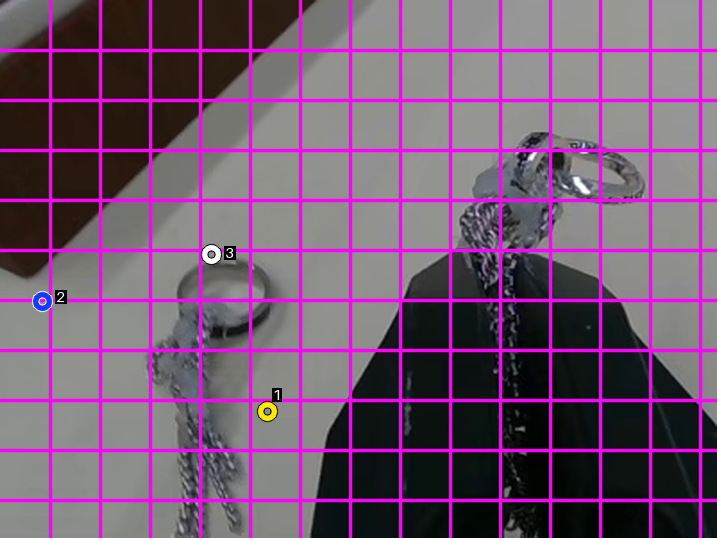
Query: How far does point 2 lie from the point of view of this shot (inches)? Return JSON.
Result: {"result_in": 7.4}
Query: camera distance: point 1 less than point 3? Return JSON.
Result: {"result": true}
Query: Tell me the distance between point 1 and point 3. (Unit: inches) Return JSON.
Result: {"result_in": 2.0}
